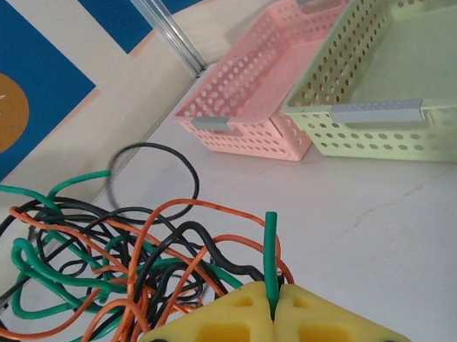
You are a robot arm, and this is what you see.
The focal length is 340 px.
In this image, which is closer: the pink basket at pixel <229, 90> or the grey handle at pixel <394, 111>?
the grey handle
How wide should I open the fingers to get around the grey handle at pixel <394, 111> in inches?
approx. 0.7 inches
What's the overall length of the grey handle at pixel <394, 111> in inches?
approx. 3.0 inches
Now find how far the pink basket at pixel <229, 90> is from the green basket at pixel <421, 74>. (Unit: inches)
approx. 11.7 inches
